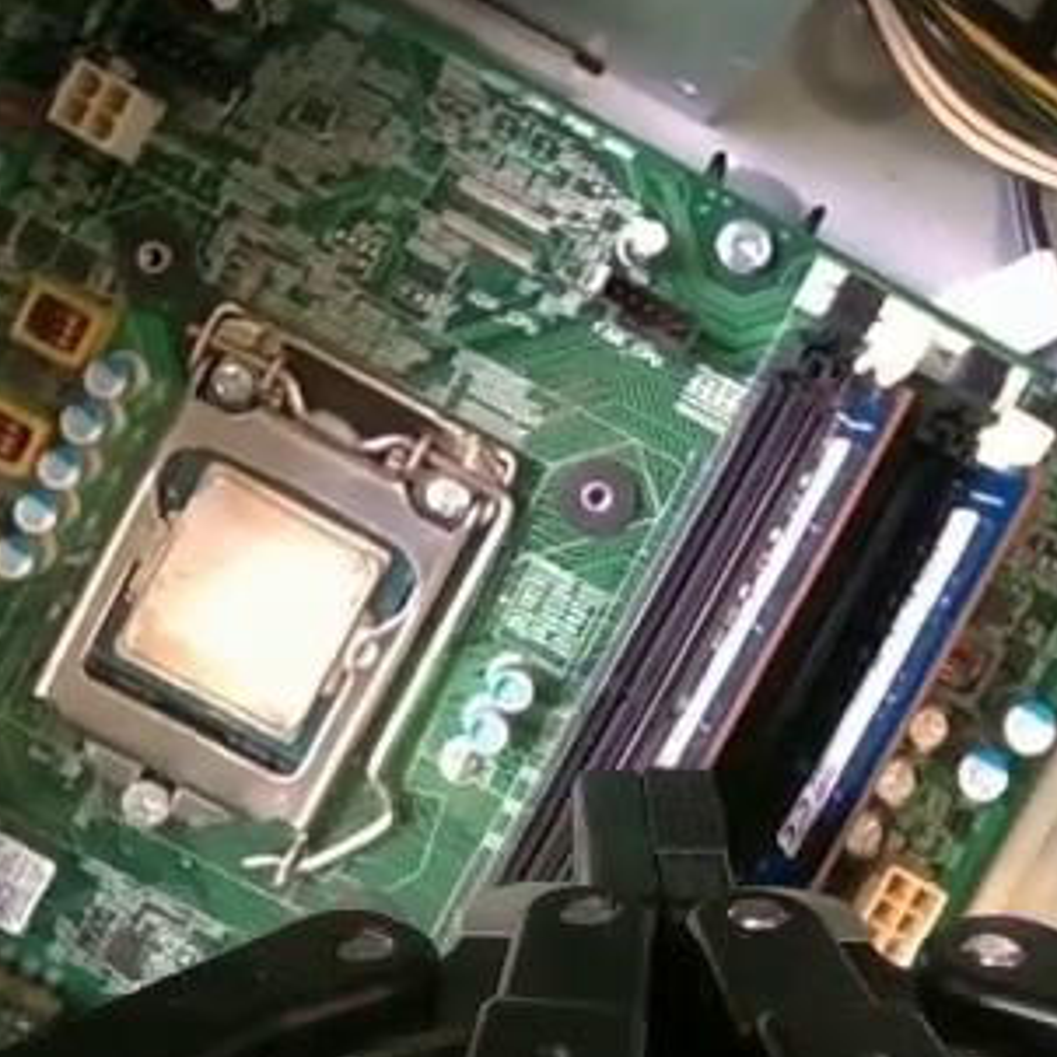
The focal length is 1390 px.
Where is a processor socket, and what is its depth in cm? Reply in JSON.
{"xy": [302, 554], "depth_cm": 20.3}
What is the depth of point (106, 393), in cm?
19.8
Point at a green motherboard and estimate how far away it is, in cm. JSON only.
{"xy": [78, 239], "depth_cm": 20.5}
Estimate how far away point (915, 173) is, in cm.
21.7
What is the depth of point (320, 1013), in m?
0.102
